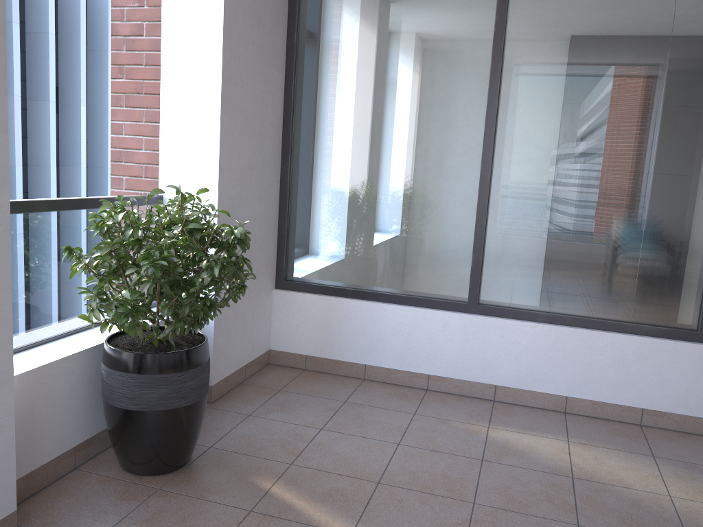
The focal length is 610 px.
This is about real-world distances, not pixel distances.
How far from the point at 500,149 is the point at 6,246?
256cm

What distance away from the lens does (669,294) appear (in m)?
3.31

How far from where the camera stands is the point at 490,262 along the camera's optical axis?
11.7 feet

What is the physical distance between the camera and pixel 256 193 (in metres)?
3.55

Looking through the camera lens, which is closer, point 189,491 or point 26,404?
point 26,404

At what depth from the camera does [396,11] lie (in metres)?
3.54

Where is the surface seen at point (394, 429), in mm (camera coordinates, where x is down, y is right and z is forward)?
(851, 220, 3127)

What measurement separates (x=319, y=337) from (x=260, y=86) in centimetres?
157

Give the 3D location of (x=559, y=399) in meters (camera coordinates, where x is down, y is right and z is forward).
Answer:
(0.78, 1.20, 3.50)

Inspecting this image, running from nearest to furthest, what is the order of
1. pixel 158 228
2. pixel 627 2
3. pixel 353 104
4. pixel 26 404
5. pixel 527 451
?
pixel 26 404 → pixel 158 228 → pixel 527 451 → pixel 627 2 → pixel 353 104

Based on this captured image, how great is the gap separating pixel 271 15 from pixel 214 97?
0.77 meters

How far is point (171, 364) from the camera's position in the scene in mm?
2397

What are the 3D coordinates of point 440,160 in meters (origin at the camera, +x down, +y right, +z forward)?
(-0.61, 0.52, 3.58)

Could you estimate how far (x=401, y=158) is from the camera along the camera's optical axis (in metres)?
3.65

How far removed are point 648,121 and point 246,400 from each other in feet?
8.68

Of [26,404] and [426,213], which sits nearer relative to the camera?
[26,404]

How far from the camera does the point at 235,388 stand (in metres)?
3.54

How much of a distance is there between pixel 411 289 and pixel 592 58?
1632mm

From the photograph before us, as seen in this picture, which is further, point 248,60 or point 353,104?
point 353,104

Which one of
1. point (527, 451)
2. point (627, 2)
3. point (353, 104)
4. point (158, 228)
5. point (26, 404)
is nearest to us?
point (26, 404)

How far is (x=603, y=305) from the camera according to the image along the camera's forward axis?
11.2 feet

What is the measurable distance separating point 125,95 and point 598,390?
304cm

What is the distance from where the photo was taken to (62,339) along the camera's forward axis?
2.62 metres
